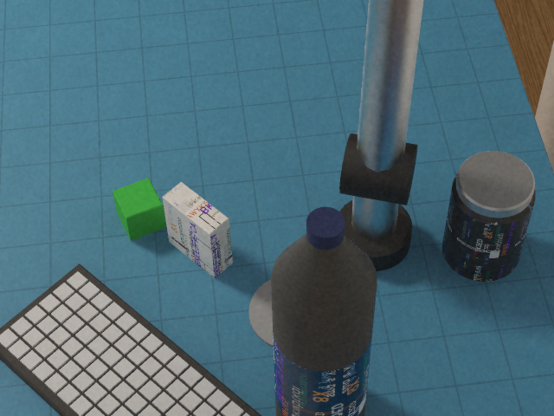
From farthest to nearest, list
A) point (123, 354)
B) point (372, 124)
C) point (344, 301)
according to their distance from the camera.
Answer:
point (123, 354)
point (372, 124)
point (344, 301)

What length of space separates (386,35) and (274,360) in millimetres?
307

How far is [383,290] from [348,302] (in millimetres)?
304

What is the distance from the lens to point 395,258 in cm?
122.0

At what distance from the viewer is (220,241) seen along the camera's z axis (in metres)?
1.19

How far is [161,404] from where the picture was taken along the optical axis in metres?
1.12

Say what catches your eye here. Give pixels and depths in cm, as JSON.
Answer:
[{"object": "cube", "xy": [139, 209], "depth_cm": 123.5}, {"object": "bottle", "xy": [322, 321], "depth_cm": 92.1}]

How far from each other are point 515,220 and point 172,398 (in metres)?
0.38

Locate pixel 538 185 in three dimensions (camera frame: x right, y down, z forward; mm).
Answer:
(297, -25, 1299)

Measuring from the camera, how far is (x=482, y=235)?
1.15 meters

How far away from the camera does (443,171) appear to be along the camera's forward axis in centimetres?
131.5

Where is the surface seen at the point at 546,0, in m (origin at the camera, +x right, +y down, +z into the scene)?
(0.570, -0.438, 2.421)

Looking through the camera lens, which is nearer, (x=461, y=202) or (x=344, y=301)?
(x=344, y=301)

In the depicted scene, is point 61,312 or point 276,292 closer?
point 276,292

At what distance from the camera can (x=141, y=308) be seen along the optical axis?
120.9 cm

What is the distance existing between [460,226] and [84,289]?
1.300 feet

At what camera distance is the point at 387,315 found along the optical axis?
3.934ft

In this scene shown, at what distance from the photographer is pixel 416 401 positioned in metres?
1.14
